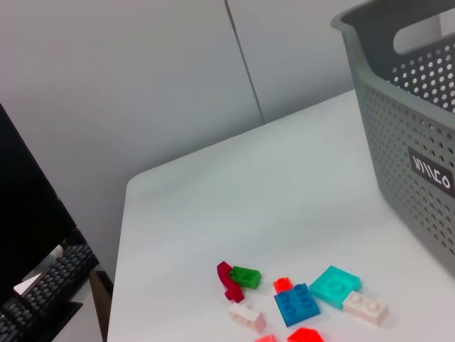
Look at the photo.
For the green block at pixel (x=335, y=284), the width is 3.4 cm.
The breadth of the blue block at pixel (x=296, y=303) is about 3.0 cm.
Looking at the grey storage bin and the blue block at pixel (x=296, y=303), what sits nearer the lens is the grey storage bin.
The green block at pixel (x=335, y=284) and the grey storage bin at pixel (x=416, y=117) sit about 16.2 cm from each other.
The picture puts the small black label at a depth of 30.3 cm.
